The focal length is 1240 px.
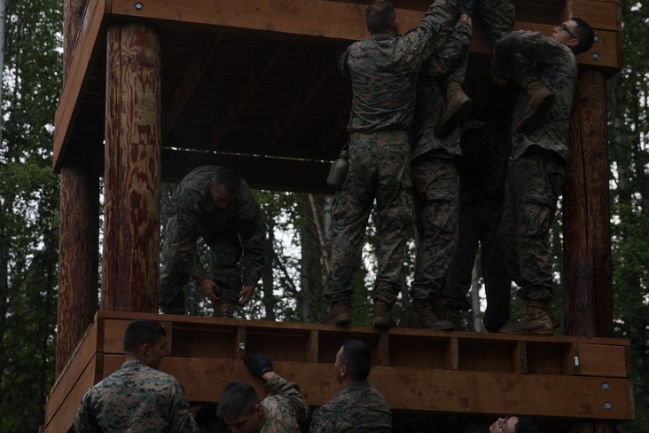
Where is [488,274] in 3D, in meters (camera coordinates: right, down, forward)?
(1.50, 0.53, 11.36)

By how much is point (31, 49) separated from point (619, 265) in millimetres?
16092

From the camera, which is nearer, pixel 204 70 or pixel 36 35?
pixel 204 70

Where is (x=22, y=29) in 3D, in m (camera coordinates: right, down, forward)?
(-8.13, -5.02, 33.37)

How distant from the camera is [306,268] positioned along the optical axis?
32528 millimetres

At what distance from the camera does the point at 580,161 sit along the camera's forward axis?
10388 mm

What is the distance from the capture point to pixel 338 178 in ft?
31.8

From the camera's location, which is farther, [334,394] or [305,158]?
[305,158]

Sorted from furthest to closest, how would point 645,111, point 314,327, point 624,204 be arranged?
point 645,111
point 624,204
point 314,327

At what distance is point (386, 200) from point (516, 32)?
72.2 inches

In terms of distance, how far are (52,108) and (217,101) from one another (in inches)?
768

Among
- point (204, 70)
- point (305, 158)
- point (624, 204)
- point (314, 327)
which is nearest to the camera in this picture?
point (314, 327)

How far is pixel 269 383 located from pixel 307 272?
79.9 feet

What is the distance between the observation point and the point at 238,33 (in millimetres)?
9741

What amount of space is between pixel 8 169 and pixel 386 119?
18505mm

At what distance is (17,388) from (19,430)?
1.10 m

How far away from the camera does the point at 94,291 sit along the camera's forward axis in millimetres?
12902

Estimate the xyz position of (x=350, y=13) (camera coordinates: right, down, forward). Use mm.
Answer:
(212, -1646, 10015)

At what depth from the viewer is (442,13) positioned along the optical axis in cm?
991

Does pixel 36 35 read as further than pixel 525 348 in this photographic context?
Yes

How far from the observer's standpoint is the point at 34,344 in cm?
3206

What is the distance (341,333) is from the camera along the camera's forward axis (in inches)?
364

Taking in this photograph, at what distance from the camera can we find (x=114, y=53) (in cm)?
940
